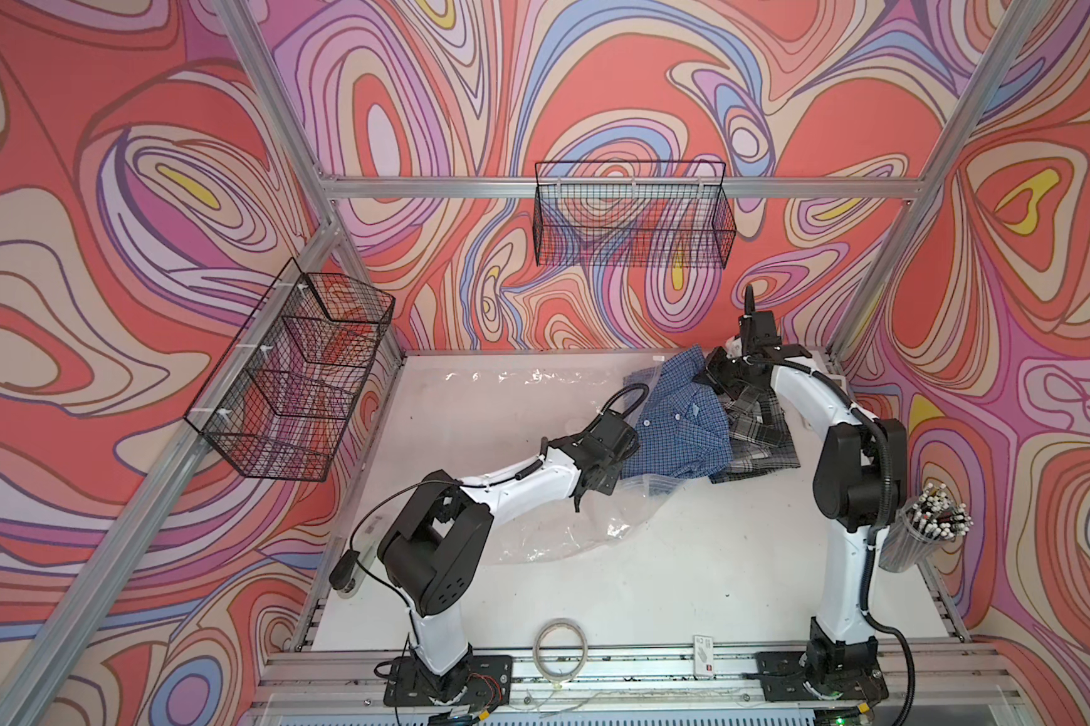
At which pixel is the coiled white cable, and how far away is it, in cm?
(556, 678), 74.2 cm
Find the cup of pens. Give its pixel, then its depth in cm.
(936, 516), 75.9 cm
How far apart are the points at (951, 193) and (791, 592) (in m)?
0.803
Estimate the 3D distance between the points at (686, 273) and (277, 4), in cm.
86.2
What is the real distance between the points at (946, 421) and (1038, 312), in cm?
25.1
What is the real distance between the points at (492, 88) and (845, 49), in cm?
60.0
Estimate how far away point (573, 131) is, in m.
0.862
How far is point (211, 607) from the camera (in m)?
0.662
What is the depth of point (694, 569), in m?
0.865
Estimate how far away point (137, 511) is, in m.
0.546
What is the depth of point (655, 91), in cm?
81.3
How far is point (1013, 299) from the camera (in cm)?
72.6
